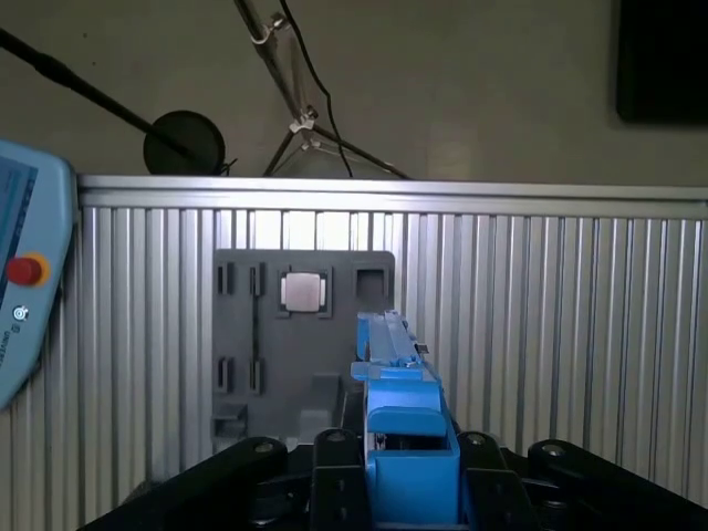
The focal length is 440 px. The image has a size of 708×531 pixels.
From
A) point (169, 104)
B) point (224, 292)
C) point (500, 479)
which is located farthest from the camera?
point (169, 104)

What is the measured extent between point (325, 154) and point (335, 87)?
0.208 meters

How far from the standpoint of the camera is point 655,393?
50.6 centimetres

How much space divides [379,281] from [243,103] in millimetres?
1011

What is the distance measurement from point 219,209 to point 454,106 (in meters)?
1.008

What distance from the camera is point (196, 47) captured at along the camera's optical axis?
1.292m

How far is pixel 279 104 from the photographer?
1293mm

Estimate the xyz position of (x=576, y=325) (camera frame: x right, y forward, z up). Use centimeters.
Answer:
(25.9, 50.6, -6.3)

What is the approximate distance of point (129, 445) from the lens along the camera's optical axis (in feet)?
1.650

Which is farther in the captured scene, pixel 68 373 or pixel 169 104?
pixel 169 104

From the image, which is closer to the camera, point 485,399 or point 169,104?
point 485,399

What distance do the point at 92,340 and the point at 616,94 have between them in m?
1.485

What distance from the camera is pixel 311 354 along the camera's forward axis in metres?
0.496

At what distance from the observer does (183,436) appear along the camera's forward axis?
19.83 inches

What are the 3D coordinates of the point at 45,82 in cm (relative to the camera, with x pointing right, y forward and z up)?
(-92.5, 130.1, 56.9)

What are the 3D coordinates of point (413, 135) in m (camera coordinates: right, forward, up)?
(0.176, 1.297, 0.404)

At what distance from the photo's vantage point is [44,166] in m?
0.463

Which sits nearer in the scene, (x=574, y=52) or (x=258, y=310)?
(x=258, y=310)

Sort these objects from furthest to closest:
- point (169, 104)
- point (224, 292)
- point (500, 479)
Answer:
point (169, 104) > point (224, 292) > point (500, 479)

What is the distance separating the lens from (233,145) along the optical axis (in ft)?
4.245

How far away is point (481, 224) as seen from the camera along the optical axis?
505 millimetres

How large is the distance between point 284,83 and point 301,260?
40.5cm

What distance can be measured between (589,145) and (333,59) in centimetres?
80.7
